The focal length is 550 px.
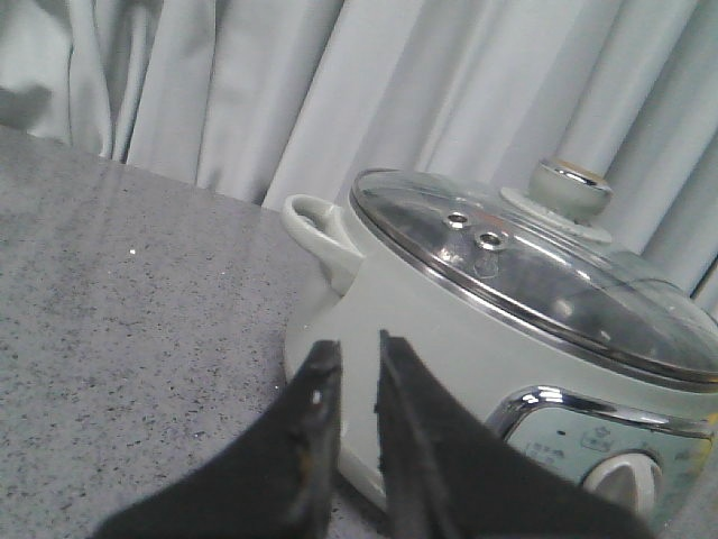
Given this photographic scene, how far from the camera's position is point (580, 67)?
0.644m

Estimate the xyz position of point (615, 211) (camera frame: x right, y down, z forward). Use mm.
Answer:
(348, -48, 759)

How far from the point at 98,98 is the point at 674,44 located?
0.659m

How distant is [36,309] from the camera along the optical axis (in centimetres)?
35.0

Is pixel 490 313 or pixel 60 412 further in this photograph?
pixel 60 412

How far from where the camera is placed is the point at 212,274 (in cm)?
47.8

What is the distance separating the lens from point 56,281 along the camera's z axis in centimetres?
38.5

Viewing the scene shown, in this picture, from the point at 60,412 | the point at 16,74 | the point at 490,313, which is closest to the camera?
the point at 490,313

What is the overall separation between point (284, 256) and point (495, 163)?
0.284 m

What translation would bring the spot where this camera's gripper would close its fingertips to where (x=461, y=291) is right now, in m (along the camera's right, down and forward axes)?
(0.046, -0.013, 0.129)

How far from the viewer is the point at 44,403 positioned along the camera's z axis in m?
0.284

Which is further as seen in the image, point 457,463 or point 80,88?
point 80,88

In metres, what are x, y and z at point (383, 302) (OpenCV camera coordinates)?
(0.011, 0.027, 0.268)

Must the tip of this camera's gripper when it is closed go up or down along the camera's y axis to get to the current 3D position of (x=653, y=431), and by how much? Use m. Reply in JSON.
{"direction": "down", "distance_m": 0.047}

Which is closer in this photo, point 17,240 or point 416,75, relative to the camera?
point 17,240

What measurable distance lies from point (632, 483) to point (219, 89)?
558 mm

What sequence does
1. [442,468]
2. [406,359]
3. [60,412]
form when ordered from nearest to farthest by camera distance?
[442,468] < [406,359] < [60,412]

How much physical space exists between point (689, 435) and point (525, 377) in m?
0.085

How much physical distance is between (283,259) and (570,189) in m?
0.320

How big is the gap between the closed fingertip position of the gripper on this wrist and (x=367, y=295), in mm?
159

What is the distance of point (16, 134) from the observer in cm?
59.3

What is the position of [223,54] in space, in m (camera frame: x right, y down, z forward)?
(-0.152, -0.215, 0.623)

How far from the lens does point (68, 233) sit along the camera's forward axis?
45.0cm

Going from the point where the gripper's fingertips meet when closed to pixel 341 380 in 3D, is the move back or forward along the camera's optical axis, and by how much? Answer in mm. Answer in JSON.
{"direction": "back", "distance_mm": 24}

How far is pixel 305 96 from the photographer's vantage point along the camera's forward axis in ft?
2.103

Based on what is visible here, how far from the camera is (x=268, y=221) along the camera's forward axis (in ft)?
2.095
